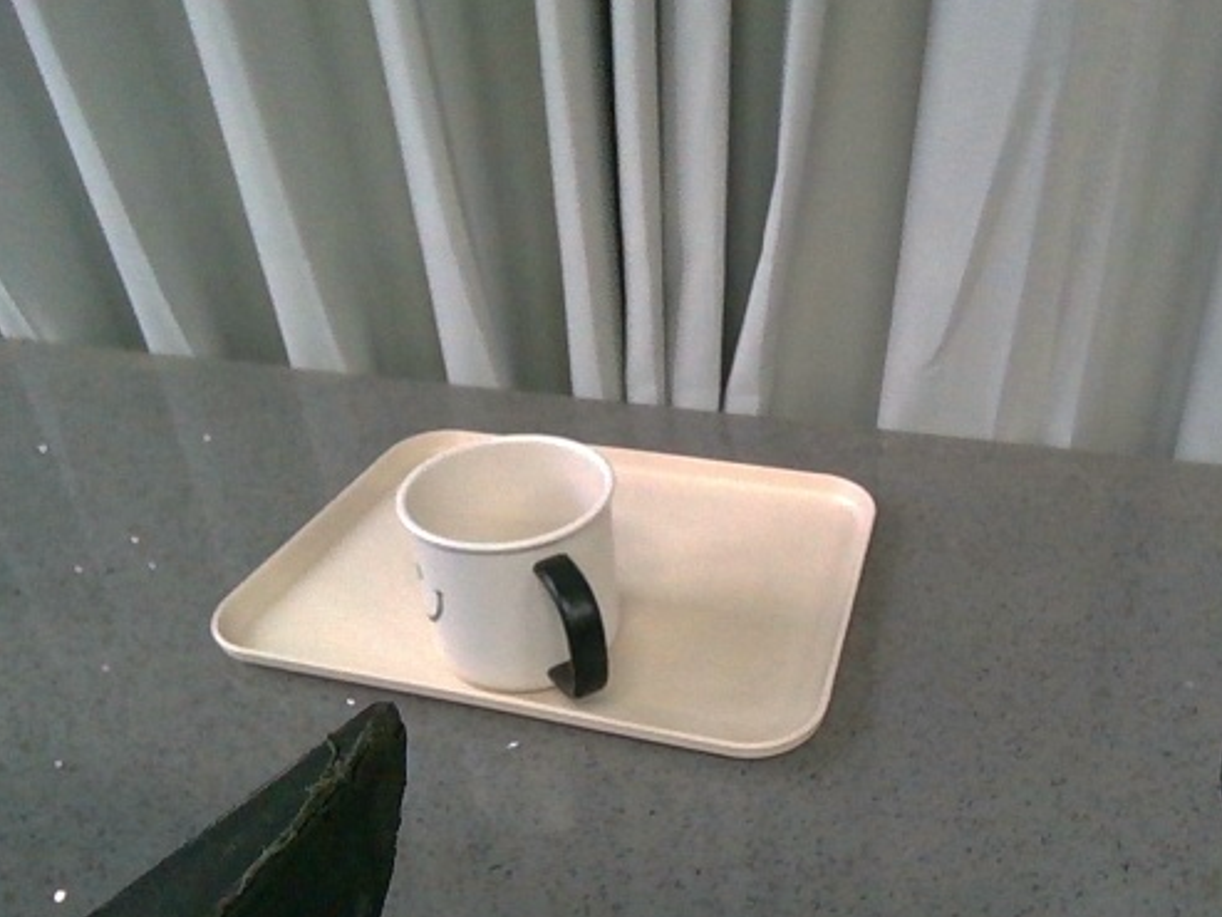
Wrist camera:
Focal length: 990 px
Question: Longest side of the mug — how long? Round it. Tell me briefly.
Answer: It measures roughly 12 cm.

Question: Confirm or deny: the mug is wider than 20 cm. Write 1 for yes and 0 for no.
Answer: 0

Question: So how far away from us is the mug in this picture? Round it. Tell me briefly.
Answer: Depth: 47 cm.

